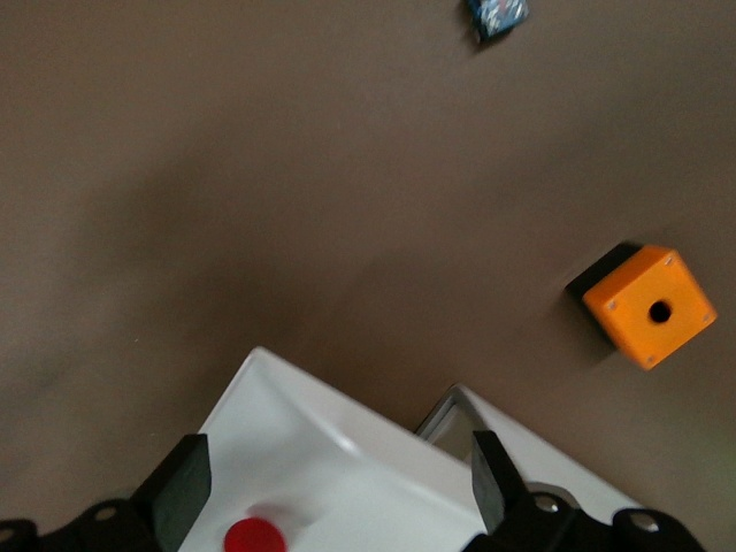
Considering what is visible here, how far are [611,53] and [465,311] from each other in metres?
0.256

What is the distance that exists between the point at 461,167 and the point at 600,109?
0.132 meters

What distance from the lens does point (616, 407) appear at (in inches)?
18.00

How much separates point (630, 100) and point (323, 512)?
412 mm

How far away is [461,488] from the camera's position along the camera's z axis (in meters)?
0.269

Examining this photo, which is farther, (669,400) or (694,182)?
(669,400)

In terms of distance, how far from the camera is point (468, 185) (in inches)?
15.52

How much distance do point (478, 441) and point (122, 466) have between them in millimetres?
422

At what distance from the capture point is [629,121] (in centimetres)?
39.1

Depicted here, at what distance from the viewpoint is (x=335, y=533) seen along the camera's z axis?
0.908 feet

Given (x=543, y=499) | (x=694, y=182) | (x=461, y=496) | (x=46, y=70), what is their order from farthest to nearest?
(x=694, y=182)
(x=46, y=70)
(x=461, y=496)
(x=543, y=499)

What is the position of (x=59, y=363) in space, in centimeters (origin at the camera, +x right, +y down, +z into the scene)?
(-28.5, 7.9, 40.3)

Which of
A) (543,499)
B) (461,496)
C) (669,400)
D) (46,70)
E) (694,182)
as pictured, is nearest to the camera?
(543,499)

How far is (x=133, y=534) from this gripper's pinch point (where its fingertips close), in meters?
0.080

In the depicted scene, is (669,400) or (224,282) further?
(669,400)

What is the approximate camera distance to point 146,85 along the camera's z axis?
35.6cm

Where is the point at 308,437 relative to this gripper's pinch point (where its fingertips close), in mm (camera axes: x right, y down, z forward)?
(-25, 32, 92)

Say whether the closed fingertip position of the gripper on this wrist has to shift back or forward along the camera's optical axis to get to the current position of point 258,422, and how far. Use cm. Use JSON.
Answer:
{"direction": "forward", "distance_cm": 9.4}

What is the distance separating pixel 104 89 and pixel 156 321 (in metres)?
0.198

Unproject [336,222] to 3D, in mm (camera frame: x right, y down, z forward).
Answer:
(-30, -49, 393)

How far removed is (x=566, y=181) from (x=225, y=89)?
1.000 feet

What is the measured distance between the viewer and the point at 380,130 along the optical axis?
1.241ft

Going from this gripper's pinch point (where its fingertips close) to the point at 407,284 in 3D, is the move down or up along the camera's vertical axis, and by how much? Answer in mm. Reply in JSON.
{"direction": "up", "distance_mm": 54}

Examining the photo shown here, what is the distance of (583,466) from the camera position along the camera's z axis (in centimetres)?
47.0

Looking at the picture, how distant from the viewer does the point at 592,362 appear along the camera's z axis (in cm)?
44.2

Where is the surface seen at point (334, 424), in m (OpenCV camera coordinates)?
(-0.021, 0.083, 0.251)

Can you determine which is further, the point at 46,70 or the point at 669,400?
the point at 669,400
